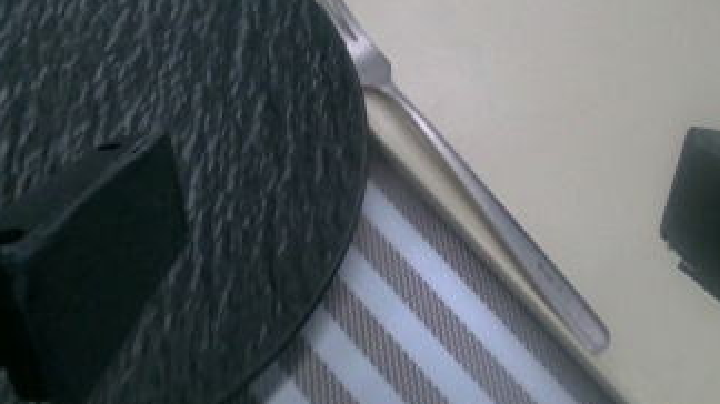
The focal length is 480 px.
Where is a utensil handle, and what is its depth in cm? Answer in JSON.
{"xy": [547, 283], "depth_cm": 17.9}
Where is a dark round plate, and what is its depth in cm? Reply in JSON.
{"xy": [114, 27], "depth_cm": 17.9}
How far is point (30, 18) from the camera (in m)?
0.174
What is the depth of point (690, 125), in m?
0.226
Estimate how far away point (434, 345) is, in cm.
16.7
